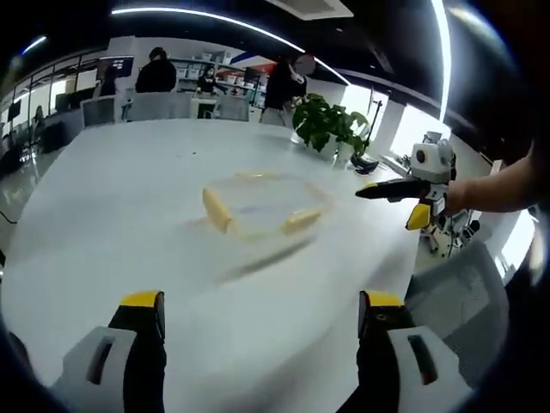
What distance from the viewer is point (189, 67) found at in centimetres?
382.1

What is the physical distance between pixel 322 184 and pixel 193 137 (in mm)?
500

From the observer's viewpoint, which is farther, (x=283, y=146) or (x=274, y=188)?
(x=283, y=146)

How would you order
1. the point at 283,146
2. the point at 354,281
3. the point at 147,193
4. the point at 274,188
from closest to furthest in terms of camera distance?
the point at 354,281 → the point at 147,193 → the point at 274,188 → the point at 283,146

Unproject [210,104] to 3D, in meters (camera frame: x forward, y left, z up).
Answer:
(2.751, 1.049, 1.865)

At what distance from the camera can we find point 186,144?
536 mm

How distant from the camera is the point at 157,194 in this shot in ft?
0.946

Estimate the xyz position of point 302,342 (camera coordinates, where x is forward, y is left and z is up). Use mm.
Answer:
(151, -34, -139)

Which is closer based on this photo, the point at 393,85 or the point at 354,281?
the point at 354,281

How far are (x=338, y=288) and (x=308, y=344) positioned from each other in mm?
97

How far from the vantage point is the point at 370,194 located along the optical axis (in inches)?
12.31

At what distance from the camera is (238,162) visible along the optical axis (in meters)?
0.499

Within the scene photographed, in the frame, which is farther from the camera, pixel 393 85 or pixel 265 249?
pixel 393 85

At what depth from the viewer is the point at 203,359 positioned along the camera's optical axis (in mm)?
114

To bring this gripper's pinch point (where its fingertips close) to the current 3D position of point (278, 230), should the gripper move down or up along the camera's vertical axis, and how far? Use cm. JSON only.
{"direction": "up", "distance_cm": 2.7}

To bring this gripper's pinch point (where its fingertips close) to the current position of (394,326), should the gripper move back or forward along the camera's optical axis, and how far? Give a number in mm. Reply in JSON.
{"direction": "back", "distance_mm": 66}

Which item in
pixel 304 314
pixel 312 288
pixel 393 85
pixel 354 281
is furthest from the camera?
pixel 393 85

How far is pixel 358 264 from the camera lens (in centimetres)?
27.3

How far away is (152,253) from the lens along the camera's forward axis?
19.0 centimetres

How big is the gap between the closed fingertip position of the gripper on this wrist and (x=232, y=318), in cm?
7.9

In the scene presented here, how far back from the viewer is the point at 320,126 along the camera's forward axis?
2.359 ft

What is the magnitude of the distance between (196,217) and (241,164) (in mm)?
258

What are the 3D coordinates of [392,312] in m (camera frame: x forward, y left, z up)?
(0.070, -0.067, -0.057)

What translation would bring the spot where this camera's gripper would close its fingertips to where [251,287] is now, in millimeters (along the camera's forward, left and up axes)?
(72, 19, -41)

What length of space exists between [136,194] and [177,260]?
17.6 cm

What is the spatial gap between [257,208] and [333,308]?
214 mm

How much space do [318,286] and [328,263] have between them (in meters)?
0.051
